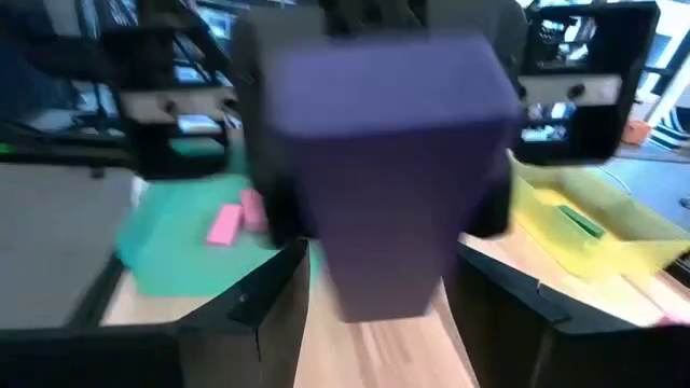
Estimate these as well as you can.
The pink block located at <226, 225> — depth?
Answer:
16.4 inches
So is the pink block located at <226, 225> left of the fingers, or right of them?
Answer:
left
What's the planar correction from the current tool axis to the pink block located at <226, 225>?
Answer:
6.3 inches left and 5.0 inches down
